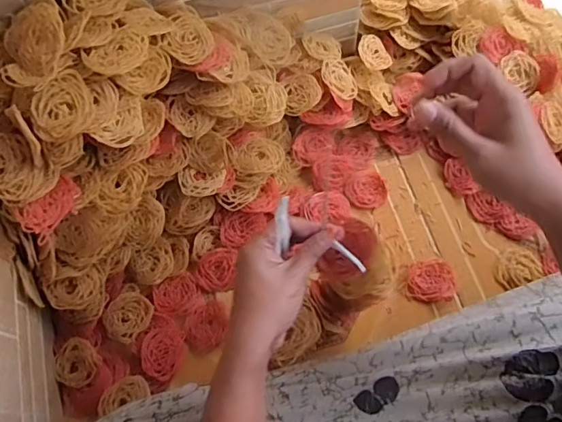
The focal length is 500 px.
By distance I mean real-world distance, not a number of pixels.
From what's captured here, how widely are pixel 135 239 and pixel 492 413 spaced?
1.419 ft

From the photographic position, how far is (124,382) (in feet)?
1.938

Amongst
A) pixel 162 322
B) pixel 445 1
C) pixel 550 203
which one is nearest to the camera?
pixel 550 203

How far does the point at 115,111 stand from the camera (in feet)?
1.656

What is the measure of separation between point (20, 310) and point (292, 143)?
0.391 metres

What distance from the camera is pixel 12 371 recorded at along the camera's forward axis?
0.511 metres

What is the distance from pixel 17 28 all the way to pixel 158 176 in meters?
0.207

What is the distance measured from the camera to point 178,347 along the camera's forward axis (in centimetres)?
61.0

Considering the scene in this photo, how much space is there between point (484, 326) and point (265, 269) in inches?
8.52

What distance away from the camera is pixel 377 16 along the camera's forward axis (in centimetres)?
75.5

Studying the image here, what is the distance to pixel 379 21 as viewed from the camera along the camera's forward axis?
755 mm

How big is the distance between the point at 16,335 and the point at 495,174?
498 millimetres

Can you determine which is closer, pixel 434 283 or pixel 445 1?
pixel 434 283

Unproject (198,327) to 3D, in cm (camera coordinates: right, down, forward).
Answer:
(-10.4, 14.5, 62.7)

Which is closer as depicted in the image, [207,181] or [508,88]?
[508,88]

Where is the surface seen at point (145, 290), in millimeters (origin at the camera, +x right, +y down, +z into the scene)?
(-170, 99, 628)

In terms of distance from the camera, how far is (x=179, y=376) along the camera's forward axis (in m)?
0.604

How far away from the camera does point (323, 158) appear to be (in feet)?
2.250

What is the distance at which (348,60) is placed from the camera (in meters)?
0.723

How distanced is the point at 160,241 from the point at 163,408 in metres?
0.226

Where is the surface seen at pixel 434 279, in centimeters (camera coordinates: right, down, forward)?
(19.3, 8.6, 62.9)

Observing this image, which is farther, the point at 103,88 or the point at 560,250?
the point at 103,88

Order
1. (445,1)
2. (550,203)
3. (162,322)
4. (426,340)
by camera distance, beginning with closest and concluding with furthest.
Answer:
(550,203)
(426,340)
(162,322)
(445,1)
